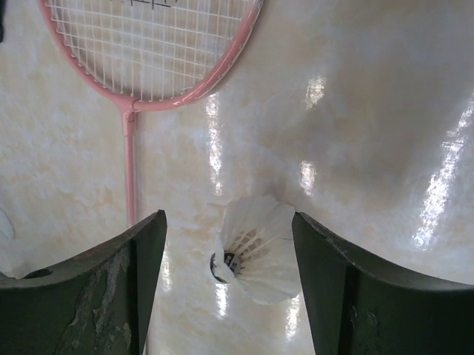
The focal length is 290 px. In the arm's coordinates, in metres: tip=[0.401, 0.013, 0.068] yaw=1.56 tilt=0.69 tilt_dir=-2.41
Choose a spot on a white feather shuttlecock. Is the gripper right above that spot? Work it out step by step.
White feather shuttlecock: at (254, 258)
Where the gripper would land: (270, 183)
Error right in the picture ≈ 0.007 m (measured in the arm's xy plane; from this camera angle, the point appears left of the landing spot)
Error up in the picture ≈ -0.033 m
Picture right, in the arm's axes = (cos(yaw), sin(yaw)) = (cos(1.56), sin(1.56)) = (0.011, 1.000)
Picture up, in the arm's axes = (-sin(yaw), cos(yaw)) = (-1.000, 0.011)
Move = error right × picture right + error up × picture up = 0.007 × (0.011, 1.000) + (-0.033) × (-1.000, 0.011) = (0.033, 0.007) m
New position = tip + move = (0.401, 0.013) + (0.033, 0.007) = (0.434, 0.020) m
Distance to move = √(0.033² + 0.007²) = 0.034 m
Lined up (within 0.02 m)? 0.034 ≥ 0.02, so no
